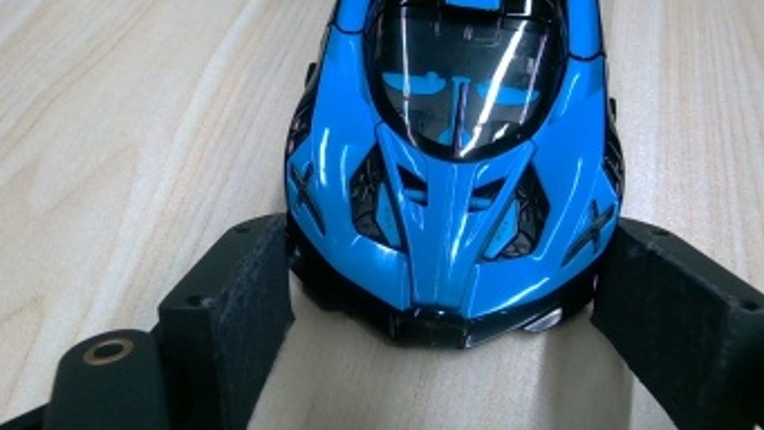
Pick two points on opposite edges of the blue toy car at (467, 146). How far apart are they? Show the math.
True size ≈ 5.9 cm
Opposite edges: (287, 146), (619, 146)
Size in the image = 619 − 287 = 332 px
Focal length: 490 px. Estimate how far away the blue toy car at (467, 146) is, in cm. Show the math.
Depth = focal length × true size ÷ size in the image = 490 × 5.9 ÷ 332 = 8.7 cm
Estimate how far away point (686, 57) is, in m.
0.140
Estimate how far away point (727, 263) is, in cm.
11.1
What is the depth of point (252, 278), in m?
0.074
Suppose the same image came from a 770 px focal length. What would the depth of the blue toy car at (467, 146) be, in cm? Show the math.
Depth = focal length × true size ÷ size in the image = 770 × 5.9 ÷ 332 = 13.7 cm
